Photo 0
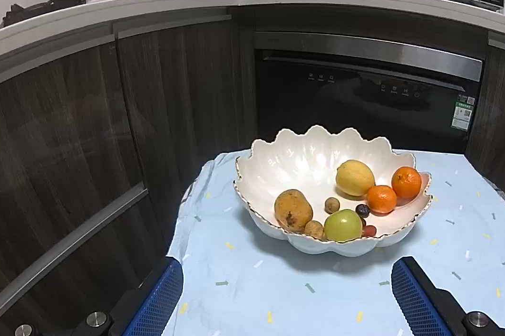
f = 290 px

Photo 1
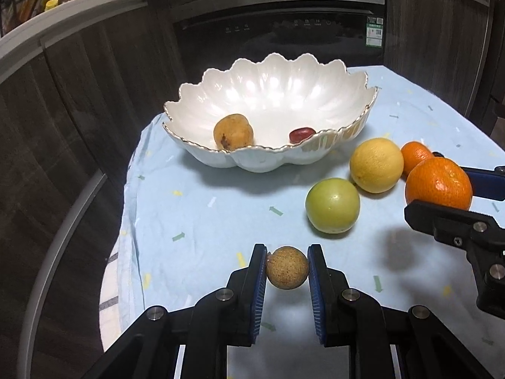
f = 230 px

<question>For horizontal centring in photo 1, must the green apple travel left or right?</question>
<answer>left</answer>
